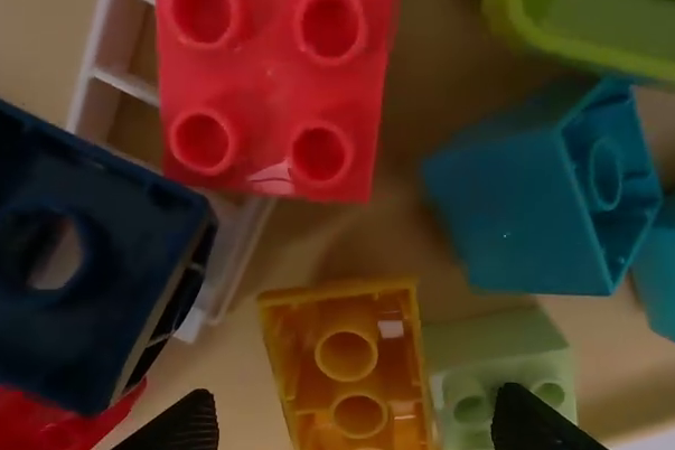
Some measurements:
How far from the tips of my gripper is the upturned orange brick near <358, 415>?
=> 7 millimeters.
